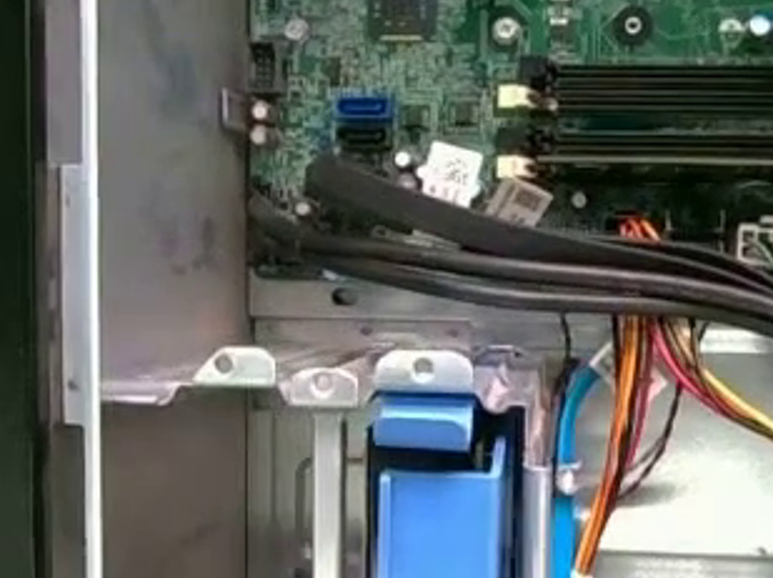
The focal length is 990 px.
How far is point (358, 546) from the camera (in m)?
0.19
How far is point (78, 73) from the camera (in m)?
0.17
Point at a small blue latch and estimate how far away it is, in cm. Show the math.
Position in the image: (439, 514)
Edges: (376, 507), (509, 507)
Span in pixels = 509 − 376 = 133 px
True span ≈ 2.3 cm
Distance = focal length × true span / span in pixels = 990 × 2.3 / 133 = 17.1 cm
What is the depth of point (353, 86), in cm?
31.1
